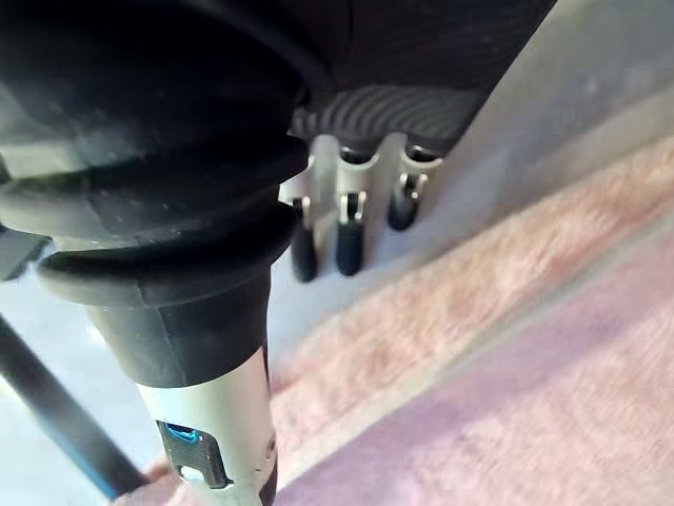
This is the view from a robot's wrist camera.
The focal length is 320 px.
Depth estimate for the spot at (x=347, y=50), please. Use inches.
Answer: About 2.3 in
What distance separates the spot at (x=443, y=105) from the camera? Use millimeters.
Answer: About 81 mm
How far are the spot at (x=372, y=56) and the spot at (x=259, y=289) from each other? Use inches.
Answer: About 2.0 in
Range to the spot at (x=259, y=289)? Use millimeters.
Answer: About 69 mm
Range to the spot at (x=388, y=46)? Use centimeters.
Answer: About 6.0 cm
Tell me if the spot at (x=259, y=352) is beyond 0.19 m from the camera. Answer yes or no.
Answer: No
